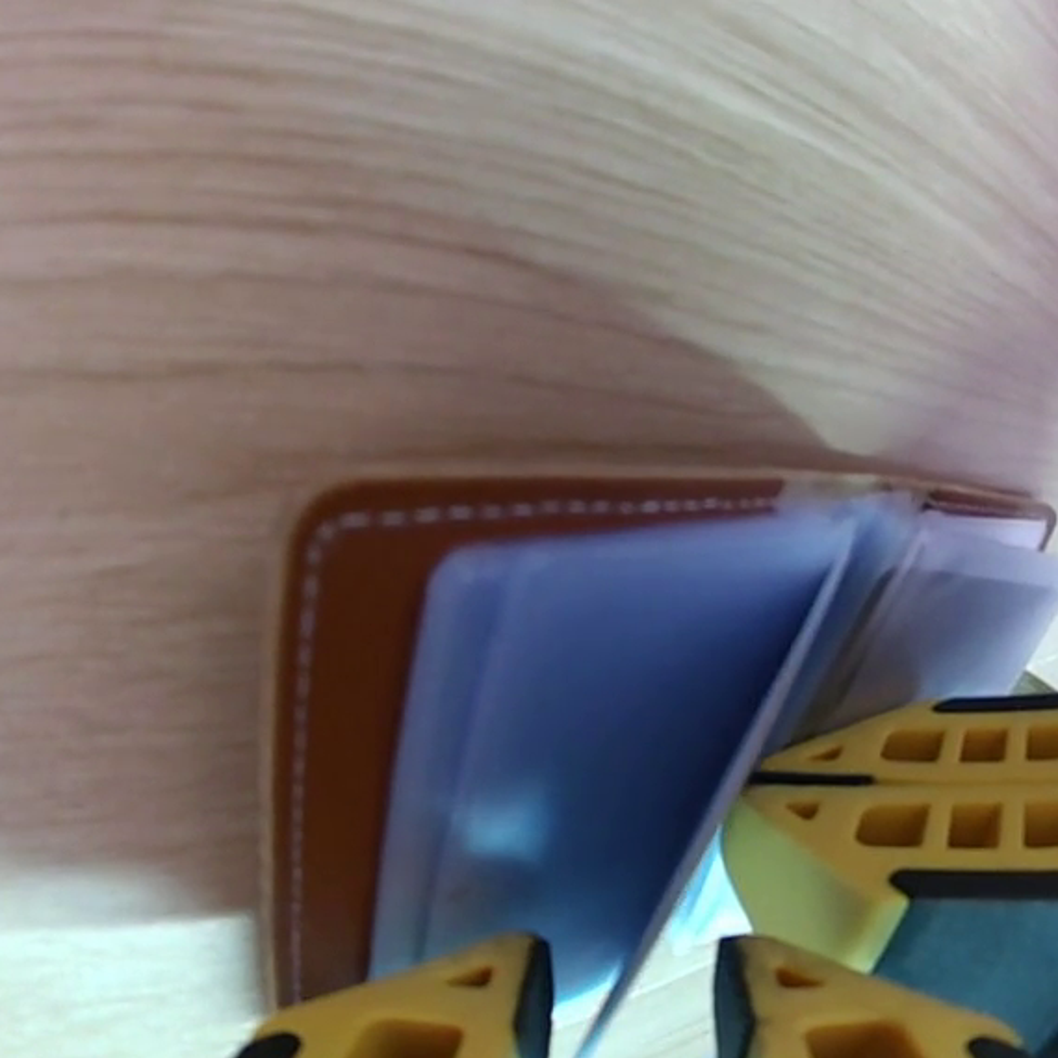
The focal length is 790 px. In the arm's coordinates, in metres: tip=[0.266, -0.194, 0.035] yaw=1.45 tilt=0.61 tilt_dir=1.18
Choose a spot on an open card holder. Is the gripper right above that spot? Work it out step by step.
Open card holder: at (342, 706)
Spot straight below the gripper: (556, 859)
Gap right in the image ≈ -0.021 m
Gap up in the image ≈ 0.038 m
Image right, in the arm's axes = (cos(yaw), sin(yaw)) = (cos(1.45), sin(1.45)) = (0.121, 0.993)
Image up, in the arm's axes = (-sin(yaw), cos(yaw)) = (-0.993, 0.121)
Move = gap right * image right + gap up * image up = -0.021 * (0.121, 0.993) + 0.038 * (-0.993, 0.121) = (-0.040, -0.016) m
Target = tip + move = (0.266, -0.194) + (-0.040, -0.016) = (0.226, -0.210) m
Distance to move = sqrt((-0.040)^2 + (-0.016)^2) = 0.043 m
Lined up (within 0.02 m)? 0.043 >= 0.02, so no
